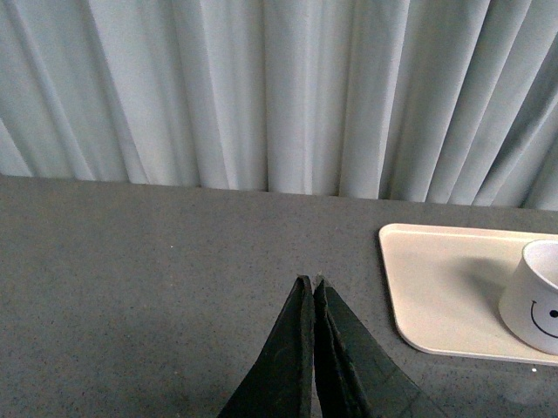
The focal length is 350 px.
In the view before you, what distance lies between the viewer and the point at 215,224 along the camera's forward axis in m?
0.578

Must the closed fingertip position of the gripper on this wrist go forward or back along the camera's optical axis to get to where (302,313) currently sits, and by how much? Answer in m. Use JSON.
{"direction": "back", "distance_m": 0.021}

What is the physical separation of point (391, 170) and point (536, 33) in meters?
0.277

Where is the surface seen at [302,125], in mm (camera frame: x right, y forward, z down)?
(39, 577, -146)

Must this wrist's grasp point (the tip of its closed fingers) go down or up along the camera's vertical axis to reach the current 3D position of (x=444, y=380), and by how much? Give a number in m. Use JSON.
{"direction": "down", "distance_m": 0.142}

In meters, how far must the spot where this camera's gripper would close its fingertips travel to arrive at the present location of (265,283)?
0.362

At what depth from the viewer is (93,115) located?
24.45 inches

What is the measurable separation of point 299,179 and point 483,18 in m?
0.354

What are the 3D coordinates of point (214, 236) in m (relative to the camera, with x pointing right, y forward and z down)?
(-0.101, 0.547, 0.035)

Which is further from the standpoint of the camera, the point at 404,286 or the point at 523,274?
the point at 404,286

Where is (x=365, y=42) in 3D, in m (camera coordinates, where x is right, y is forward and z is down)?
(0.124, 0.491, -0.245)

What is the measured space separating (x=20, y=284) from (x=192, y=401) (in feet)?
0.986

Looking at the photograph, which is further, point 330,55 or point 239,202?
point 239,202

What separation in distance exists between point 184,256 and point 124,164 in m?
0.292

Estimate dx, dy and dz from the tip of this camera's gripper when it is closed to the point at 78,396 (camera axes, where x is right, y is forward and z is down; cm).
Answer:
(-19.5, 21.8, 14.8)

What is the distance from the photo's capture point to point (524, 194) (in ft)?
2.114

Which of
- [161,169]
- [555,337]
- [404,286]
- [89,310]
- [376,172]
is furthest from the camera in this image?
[161,169]

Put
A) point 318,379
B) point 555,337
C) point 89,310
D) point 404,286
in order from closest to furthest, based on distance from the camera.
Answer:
point 318,379, point 555,337, point 89,310, point 404,286

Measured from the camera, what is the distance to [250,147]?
0.634m

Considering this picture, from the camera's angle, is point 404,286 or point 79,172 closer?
point 404,286

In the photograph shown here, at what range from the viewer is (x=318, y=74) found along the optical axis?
542 mm

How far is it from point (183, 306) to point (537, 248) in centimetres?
41.0

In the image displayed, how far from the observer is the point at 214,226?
57.2cm

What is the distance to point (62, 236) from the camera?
0.545 m

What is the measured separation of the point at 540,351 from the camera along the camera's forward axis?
14.49 inches

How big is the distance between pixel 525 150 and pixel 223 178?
507mm

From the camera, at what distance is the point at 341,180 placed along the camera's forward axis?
0.645 meters
